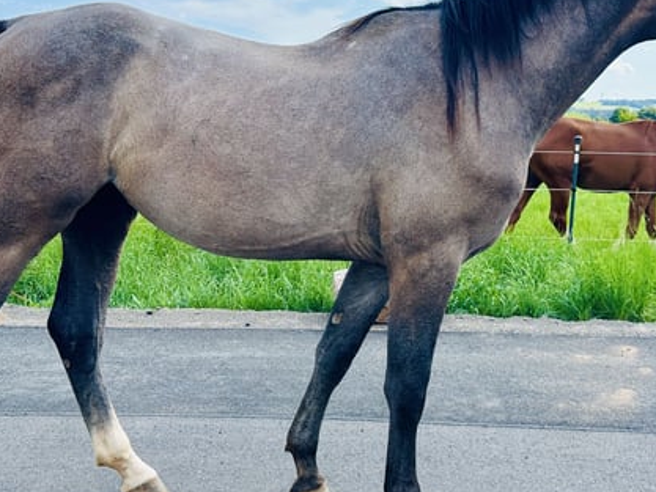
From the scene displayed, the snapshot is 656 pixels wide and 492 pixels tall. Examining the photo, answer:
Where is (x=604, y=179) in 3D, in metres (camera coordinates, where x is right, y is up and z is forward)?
(3.65, 0.88, 10.49)

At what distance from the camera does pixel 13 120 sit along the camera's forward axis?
2.53m

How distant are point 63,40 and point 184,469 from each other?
5.40 ft

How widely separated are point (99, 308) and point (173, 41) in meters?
1.04

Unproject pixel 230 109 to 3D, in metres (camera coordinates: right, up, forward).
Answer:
(-0.31, 0.43, 2.46)

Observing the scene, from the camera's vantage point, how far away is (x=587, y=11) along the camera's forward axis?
2558 millimetres

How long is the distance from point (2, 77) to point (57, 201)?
1.46 ft

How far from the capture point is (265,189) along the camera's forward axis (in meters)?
2.43

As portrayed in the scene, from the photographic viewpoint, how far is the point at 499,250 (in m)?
6.78

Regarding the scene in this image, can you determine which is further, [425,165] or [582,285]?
[582,285]

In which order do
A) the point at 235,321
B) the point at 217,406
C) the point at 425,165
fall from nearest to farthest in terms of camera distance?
the point at 425,165
the point at 217,406
the point at 235,321

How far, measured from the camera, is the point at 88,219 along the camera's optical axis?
2900 millimetres

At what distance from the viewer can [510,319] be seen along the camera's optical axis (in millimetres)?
5424

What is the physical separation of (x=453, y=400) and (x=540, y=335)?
1439 mm

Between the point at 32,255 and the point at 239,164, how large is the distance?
2.54 feet

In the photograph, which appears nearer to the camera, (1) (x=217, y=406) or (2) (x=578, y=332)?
(1) (x=217, y=406)

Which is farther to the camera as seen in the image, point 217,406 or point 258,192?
point 217,406

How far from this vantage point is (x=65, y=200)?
255 centimetres

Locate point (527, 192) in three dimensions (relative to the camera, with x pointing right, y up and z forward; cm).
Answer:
(271, 73, 1082)

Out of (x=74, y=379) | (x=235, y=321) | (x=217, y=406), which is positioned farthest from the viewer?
(x=235, y=321)

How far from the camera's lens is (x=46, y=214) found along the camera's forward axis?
2557 millimetres

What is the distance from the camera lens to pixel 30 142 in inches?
98.8

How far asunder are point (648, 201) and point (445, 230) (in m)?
8.52
